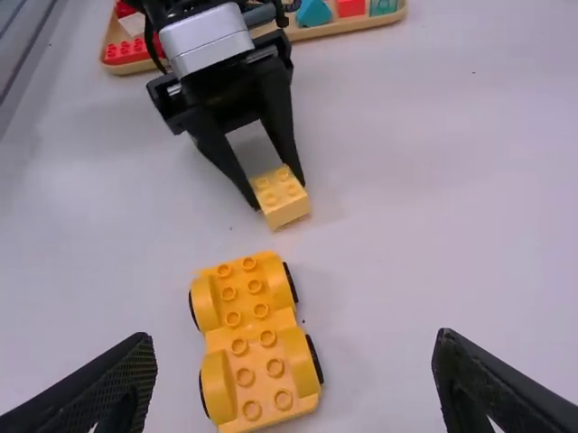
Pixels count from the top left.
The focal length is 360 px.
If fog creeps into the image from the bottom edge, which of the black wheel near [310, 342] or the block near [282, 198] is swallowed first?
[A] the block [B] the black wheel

B

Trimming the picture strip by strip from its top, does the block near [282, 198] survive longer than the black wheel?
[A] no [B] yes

A

